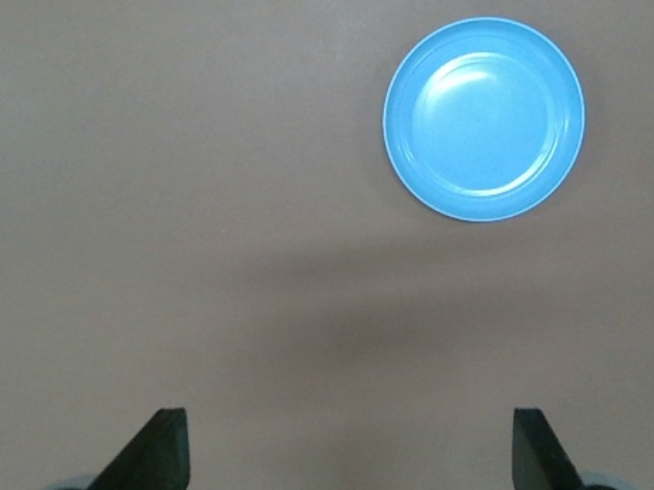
<question>How far to go forward till I'm level with the blue plate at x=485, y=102?</question>
<answer>Roughly 395 mm.</answer>
<question>Should the TCP slide left or right to align with the blue plate?</question>
<answer>Right.</answer>
<question>Tell me the up/down offset of the blue plate relative to the end effector's line of sight in the wrist image.</question>
<answer>Up: 136 mm.</answer>
